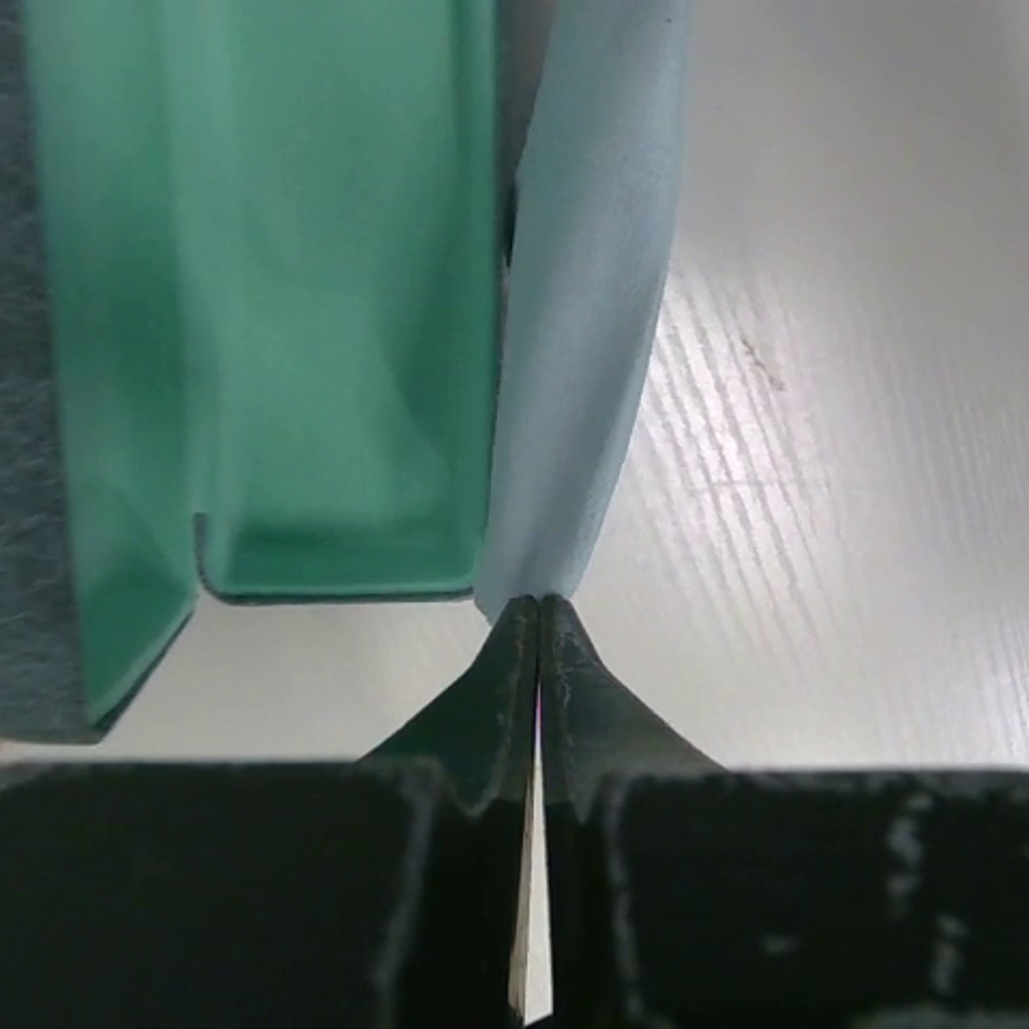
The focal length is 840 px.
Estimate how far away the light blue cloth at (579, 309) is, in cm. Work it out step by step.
Real size ≈ 2.9 cm
Edges: (509, 302), (654, 317)
Size in the image = √((654 - 509)² + (317 - 302)²) = 146 px
Distance from the camera = focal length × real size / size in the image = 840 × 2.9 / 146 = 16.7 cm
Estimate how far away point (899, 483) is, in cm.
23.2
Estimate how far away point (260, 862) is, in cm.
3.2
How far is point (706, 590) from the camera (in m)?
0.23
